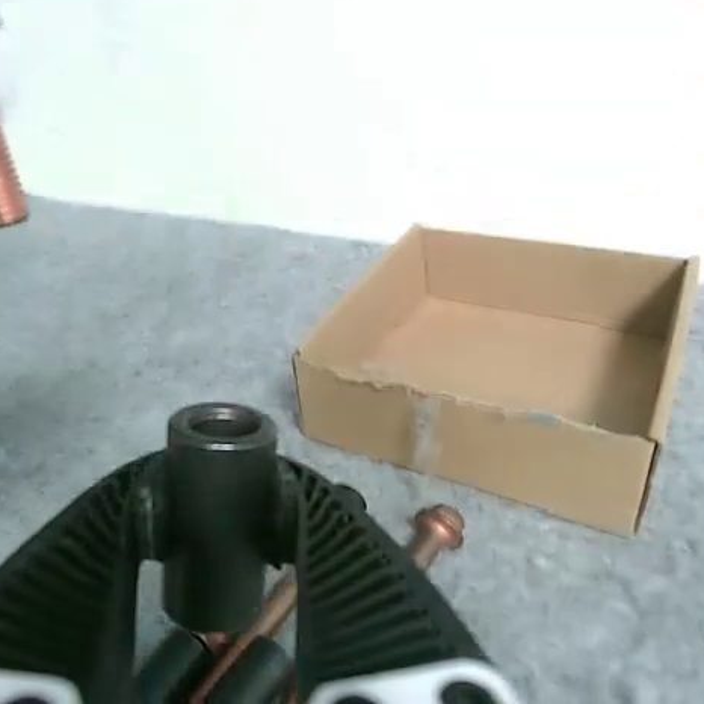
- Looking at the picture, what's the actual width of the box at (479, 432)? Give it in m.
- 0.152 m
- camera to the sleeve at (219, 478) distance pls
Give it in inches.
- 4.3 in
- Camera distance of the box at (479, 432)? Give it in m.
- 0.278 m
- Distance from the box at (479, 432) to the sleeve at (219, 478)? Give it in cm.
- 19.6 cm
